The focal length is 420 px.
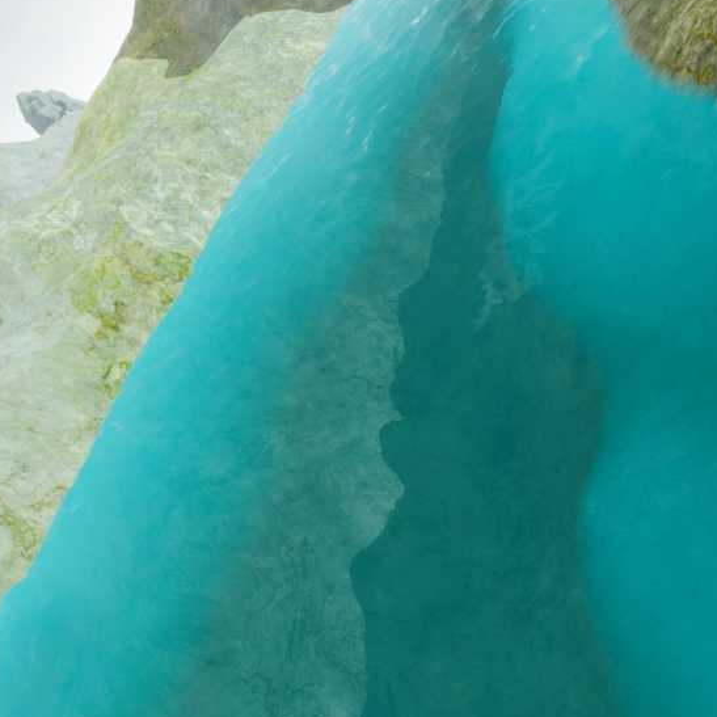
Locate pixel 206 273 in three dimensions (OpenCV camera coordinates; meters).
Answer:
(-7.15, -4.02, 19.37)

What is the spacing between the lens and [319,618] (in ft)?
44.2

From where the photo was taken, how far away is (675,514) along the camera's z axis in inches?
264

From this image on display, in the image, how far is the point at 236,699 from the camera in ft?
45.0

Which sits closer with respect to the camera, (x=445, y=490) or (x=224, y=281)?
(x=445, y=490)

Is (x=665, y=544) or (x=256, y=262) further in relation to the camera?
(x=256, y=262)

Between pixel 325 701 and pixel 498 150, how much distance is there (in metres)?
18.8

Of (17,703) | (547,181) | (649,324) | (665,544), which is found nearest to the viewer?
(665,544)

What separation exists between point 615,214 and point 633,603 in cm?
771

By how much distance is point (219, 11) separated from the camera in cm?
2880

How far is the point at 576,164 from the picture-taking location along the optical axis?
10.5 meters

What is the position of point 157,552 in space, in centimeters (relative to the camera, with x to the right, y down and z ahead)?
(-701, 675, 1461)

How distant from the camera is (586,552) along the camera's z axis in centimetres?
855

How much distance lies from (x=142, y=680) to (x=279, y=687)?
4.33 m

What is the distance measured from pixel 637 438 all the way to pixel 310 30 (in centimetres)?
2737

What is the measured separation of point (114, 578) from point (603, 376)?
1669 centimetres

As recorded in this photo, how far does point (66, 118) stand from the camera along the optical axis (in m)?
61.1

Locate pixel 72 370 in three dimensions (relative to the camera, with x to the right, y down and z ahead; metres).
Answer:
(-12.22, 0.49, 17.57)

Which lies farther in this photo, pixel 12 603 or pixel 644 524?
pixel 12 603

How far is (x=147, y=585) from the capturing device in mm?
14114

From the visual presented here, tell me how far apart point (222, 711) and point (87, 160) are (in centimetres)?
3379

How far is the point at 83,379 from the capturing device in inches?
695

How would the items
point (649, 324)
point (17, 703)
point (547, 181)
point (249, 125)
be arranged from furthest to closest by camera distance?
1. point (249, 125)
2. point (17, 703)
3. point (547, 181)
4. point (649, 324)
